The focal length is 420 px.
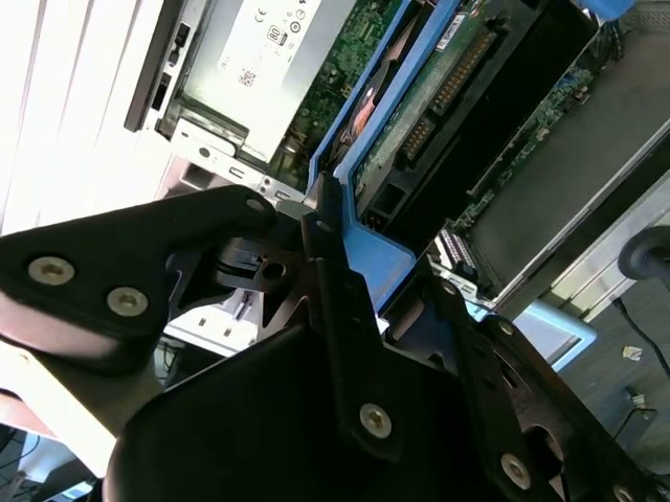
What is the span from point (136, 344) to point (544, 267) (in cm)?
35.4

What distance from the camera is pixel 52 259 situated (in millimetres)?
70

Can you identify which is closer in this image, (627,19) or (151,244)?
(151,244)

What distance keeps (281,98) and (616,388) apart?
224.8 centimetres

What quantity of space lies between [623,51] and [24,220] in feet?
2.29

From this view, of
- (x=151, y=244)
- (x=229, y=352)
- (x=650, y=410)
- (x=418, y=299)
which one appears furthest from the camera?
(x=650, y=410)

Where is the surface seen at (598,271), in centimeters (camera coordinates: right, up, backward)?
(36.2, -3.3, -56.3)

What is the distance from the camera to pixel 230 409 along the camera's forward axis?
0.07m

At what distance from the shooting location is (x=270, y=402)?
6.9 centimetres

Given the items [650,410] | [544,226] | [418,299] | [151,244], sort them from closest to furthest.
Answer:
[151,244] → [418,299] → [544,226] → [650,410]

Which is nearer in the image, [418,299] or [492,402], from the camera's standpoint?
[492,402]

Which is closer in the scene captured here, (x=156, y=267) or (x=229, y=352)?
(x=156, y=267)

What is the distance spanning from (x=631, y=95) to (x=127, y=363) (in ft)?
1.44

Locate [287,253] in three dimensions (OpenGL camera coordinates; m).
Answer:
(-0.012, -0.002, -0.110)

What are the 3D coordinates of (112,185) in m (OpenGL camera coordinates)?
(-0.265, 0.074, -0.493)

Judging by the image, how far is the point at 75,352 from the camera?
0.217ft

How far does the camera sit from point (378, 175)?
0.14m

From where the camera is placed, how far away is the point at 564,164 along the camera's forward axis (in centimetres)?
38.9

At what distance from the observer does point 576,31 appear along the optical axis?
11.4 centimetres

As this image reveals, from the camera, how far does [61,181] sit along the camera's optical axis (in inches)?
19.27

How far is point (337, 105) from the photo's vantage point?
0.43m

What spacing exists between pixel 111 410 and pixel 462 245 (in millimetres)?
452

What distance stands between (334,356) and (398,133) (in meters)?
0.09
